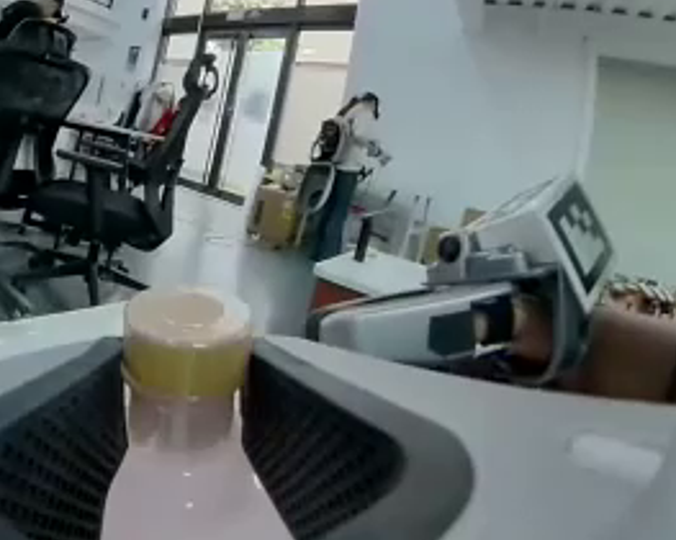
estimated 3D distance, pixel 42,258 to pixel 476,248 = 6.3 ft
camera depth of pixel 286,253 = 11.7 ft
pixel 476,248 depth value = 0.9 ft
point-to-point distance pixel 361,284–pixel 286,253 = 7.8 ft
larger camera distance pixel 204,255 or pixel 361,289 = pixel 204,255
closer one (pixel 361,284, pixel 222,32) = pixel 361,284
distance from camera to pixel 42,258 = 5.0 ft
